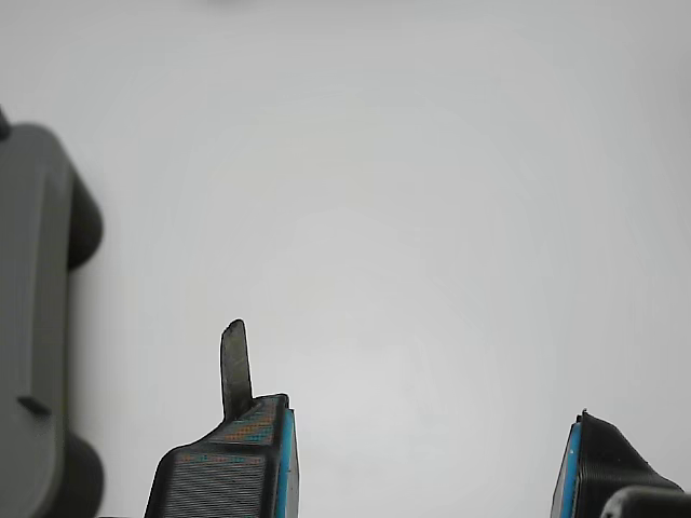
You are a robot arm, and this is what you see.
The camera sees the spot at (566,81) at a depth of 35.1 cm.
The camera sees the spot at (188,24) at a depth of 37.5 cm.
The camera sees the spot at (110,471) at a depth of 27.7 cm.
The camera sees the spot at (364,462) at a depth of 27.8 cm.
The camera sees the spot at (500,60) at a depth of 35.7 cm.
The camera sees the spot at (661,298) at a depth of 30.2 cm.
